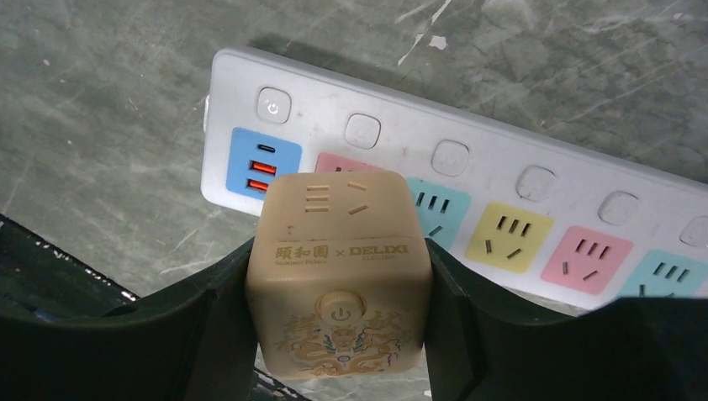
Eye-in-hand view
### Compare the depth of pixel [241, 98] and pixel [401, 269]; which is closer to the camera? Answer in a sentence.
Pixel [401, 269] is nearer.

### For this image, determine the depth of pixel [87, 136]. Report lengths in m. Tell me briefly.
0.215 m.

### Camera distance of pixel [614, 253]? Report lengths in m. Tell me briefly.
Maybe 0.178 m.

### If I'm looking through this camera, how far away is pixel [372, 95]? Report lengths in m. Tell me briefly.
Around 0.159 m.

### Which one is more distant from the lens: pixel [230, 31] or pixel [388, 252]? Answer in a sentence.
Pixel [230, 31], it's more distant.

